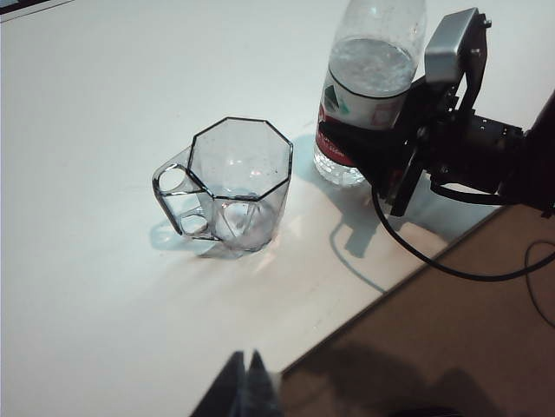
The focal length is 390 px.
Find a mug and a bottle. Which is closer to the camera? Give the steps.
Mug: at (236, 164), depth: about 34.7 cm
Bottle: at (378, 43), depth: about 28.2 cm
Depths: 28.2 < 34.7
Answer: bottle
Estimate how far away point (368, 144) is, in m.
0.322
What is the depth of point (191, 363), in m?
0.318
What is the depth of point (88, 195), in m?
0.392
